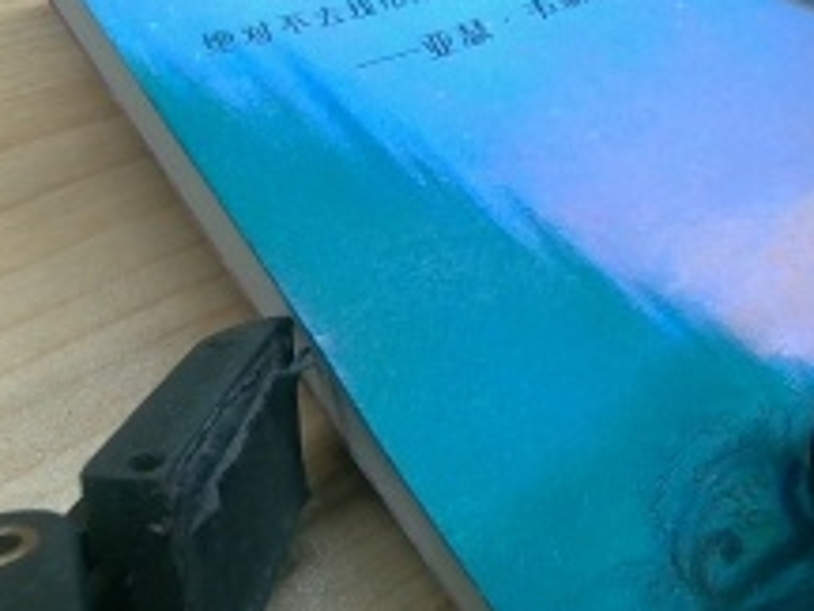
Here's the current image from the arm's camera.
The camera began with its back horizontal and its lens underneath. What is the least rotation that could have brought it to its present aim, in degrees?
32°
